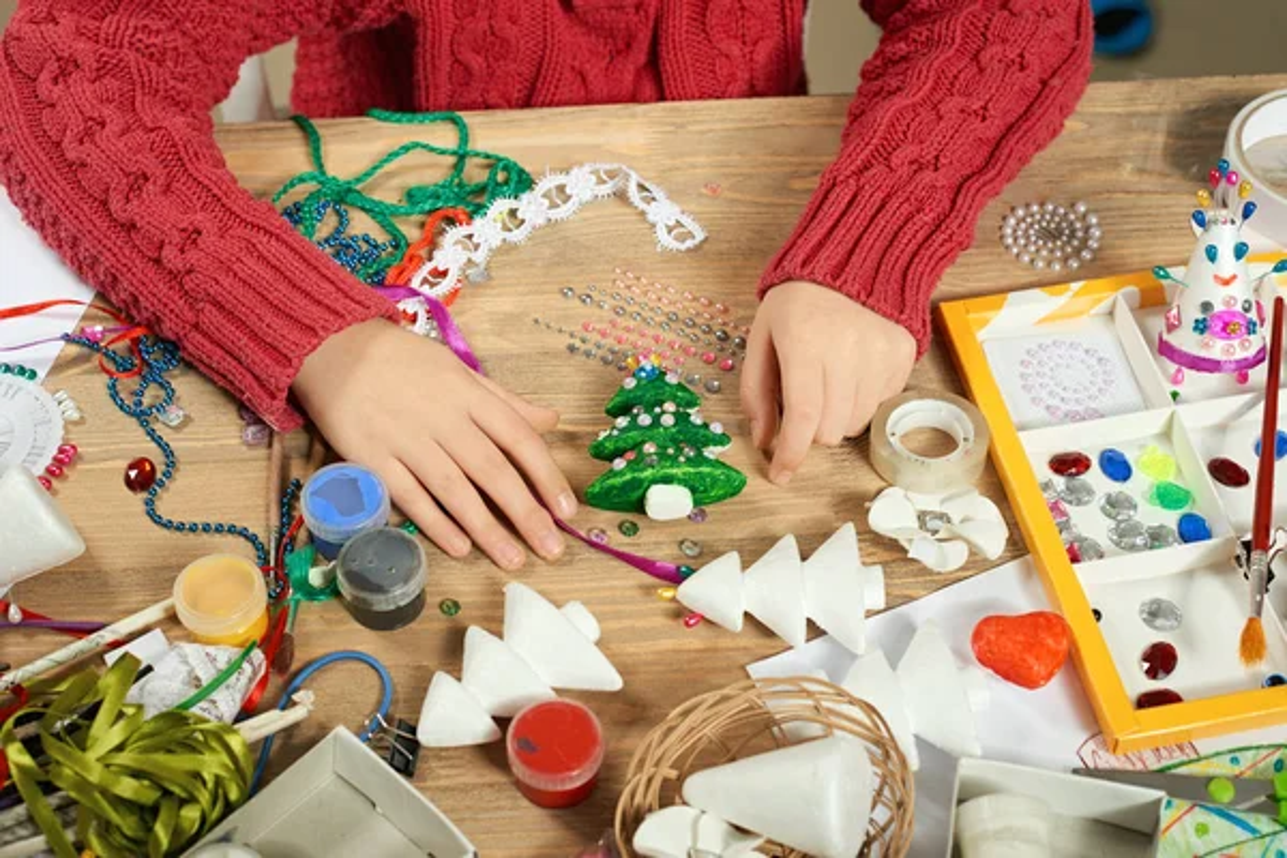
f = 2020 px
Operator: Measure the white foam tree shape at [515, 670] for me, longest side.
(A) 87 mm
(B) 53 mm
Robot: (A) 87 mm
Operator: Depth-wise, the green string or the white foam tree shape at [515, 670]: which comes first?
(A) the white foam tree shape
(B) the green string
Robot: (A) the white foam tree shape
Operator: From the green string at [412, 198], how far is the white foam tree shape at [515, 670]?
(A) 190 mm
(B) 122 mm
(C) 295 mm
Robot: (C) 295 mm
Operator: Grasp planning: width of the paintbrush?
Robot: 8 mm
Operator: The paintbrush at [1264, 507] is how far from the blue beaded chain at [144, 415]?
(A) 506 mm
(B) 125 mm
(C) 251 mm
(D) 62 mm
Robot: (A) 506 mm
